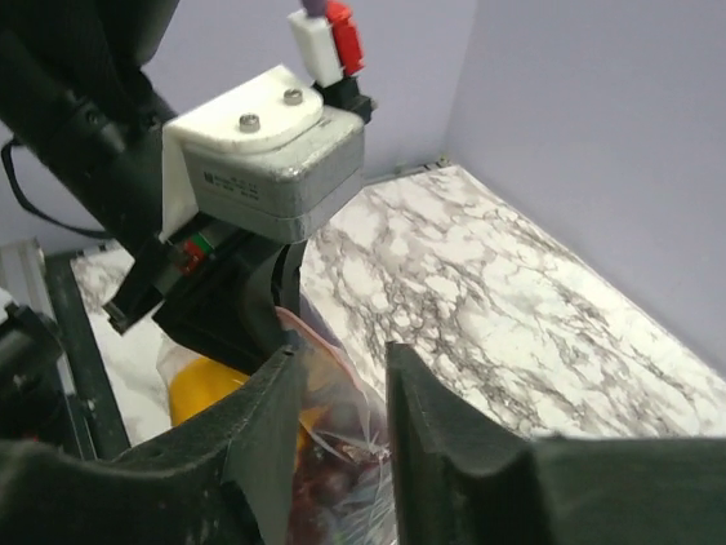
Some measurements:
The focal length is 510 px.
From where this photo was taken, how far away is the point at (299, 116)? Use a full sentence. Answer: In this image, the depth of the point at (299, 116) is roughly 142 millimeters.
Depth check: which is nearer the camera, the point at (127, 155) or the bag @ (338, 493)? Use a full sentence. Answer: Of the point at (127, 155) and the bag @ (338, 493), the one in front from the camera's view is the point at (127, 155).
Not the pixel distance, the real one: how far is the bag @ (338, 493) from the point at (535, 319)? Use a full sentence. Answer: The bag @ (338, 493) and the point at (535, 319) are 540 millimeters apart.
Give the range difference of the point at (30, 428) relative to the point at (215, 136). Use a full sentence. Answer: Compared with the point at (215, 136), the point at (30, 428) is farther from the lens by 360 millimeters.
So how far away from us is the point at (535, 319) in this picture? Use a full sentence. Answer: The point at (535, 319) has a depth from the camera of 719 millimeters.
